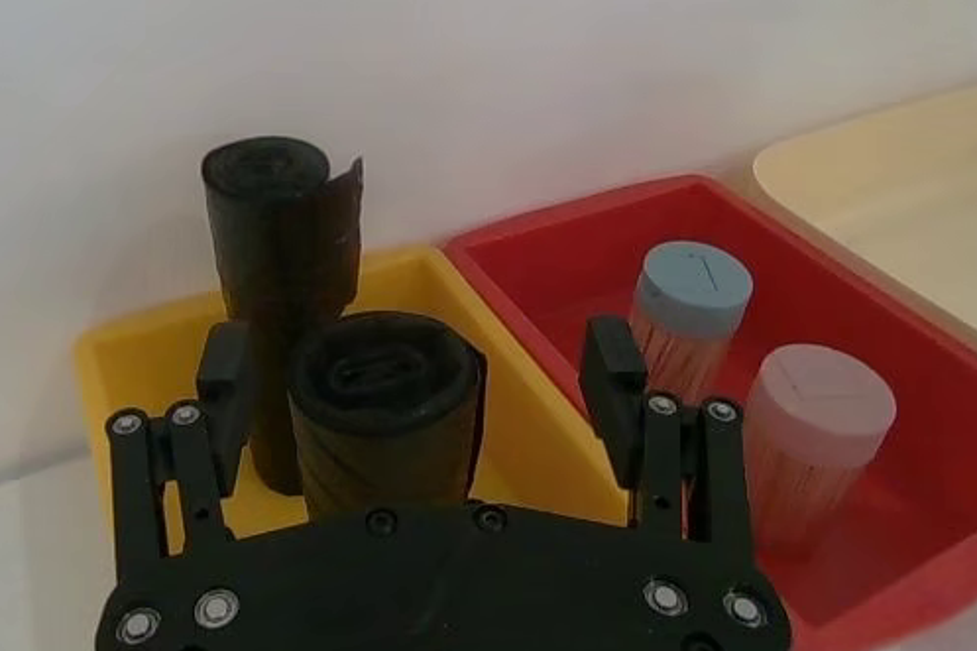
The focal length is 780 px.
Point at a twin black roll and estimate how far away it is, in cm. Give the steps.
Pixel: (386, 386)
Opposite edges: (294, 421), (482, 400)
Apparent size = √((482 − 294)² + (421 − 400)²) = 189 px
Real size ≈ 4.8 cm
Depth = focal length × real size ÷ apparent size = 780 × 4.8 ÷ 189 = 19.8 cm
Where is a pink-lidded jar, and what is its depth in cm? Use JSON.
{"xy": [818, 417], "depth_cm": 30.4}
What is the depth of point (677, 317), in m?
0.367
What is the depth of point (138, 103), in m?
0.309
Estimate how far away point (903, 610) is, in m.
0.257
